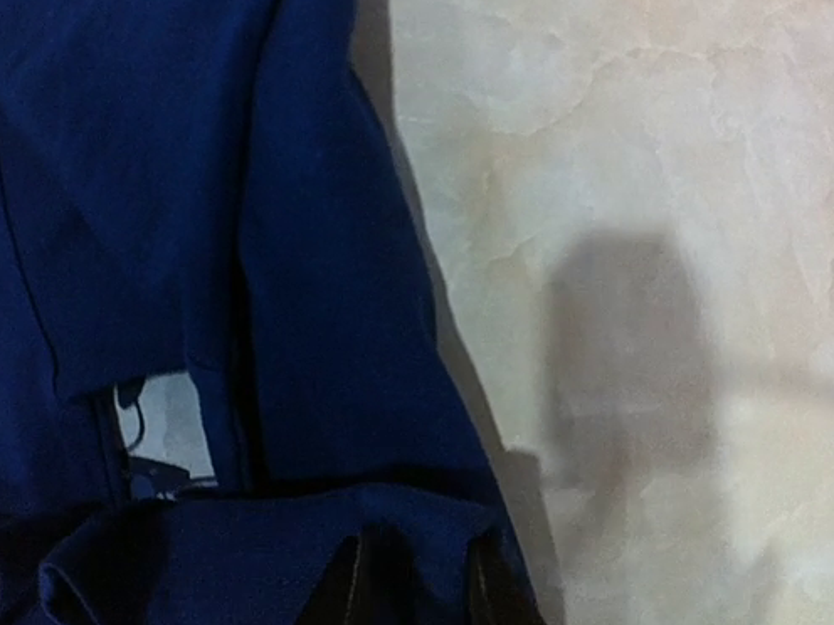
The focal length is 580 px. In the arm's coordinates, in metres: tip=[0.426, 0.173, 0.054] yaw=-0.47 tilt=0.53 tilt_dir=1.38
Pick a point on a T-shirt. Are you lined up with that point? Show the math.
T-shirt: pixel (121, 167)
Where the gripper would land: (444, 486)
Offset right in the picture ≈ -0.074 m
Offset up in the picture ≈ 0.081 m
Picture right, in the arm's axes = (cos(yaw), sin(yaw)) = (cos(-0.47), sin(-0.47)) = (0.892, -0.453)
Picture up, in the arm's axes = (-sin(yaw), cos(yaw)) = (0.453, 0.892)
Move = offset right × picture right + offset up × picture up = -0.074 × (0.892, -0.453) + 0.081 × (0.453, 0.892) = (-0.029, 0.106) m
New position = tip + move = (0.426, 0.173) + (-0.029, 0.106) = (0.397, 0.279) m
Distance to move = √((-0.029)² + 0.106²) = 0.110 m
Lined up (within 0.02 m)? 0.110 ≥ 0.02, so no
